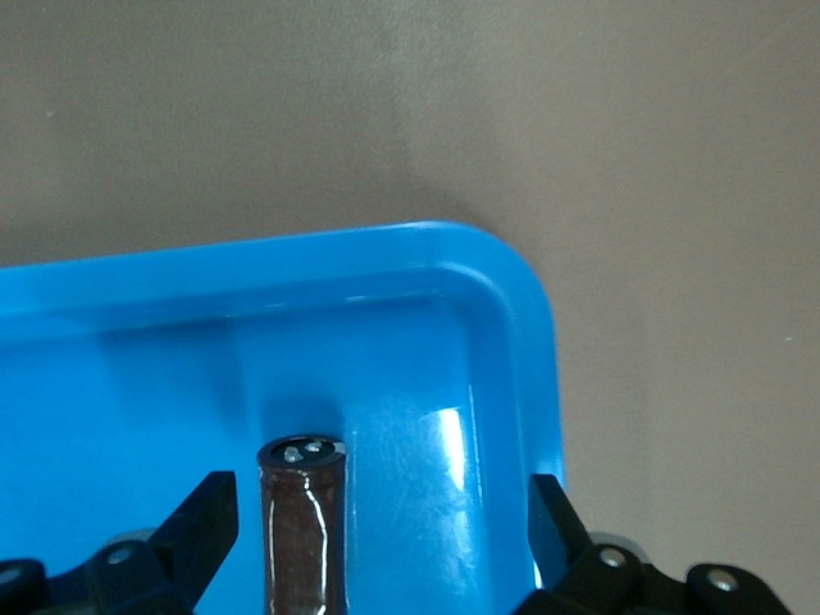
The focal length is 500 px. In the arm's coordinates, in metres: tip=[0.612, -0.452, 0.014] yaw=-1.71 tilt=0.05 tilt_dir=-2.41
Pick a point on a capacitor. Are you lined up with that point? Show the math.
Capacitor: at (304, 525)
Where the gripper would land: (384, 474)
Error right in the picture ~ -0.026 m
Error up in the picture ~ -0.007 m
Picture right, in the arm's axes = (cos(yaw), sin(yaw)) = (cos(-1.71), sin(-1.71)) = (-0.139, -0.990)
Picture up, in the arm's axes = (-sin(yaw), cos(yaw)) = (0.990, -0.139)
Move = error right * picture right + error up * picture up = -0.026 * (-0.139, -0.990) + (-0.007) * (0.990, -0.139) = (-0.003, 0.027) m
Target = tip + move = (0.612, -0.452) + (-0.003, 0.027) = (0.609, -0.425) m
Distance to move = sqrt((-0.003)**2 + 0.027**2) = 0.027 m
Lined up (within 0.02 m)? 0.027 >= 0.02, so no
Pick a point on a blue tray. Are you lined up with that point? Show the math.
Blue tray: at (385, 237)
Where the gripper would land: (384, 474)
Error right in the picture ~ 0.003 m
Error up in the picture ~ 0.086 m
Picture right, in the arm's axes = (cos(yaw), sin(yaw)) = (cos(-1.71), sin(-1.71)) = (-0.139, -0.990)
Picture up, in the arm's axes = (-sin(yaw), cos(yaw)) = (0.990, -0.139)
Move = error right * picture right + error up * picture up = 0.003 * (-0.139, -0.990) + 0.086 * (0.990, -0.139) = (0.085, -0.015) m
Target = tip + move = (0.612, -0.452) + (0.085, -0.015) = (0.697, -0.467) m
Distance to move = sqrt(0.085**2 + (-0.015)**2) = 0.086 m
Lined up (within 0.02 m)? 0.086 >= 0.02, so no
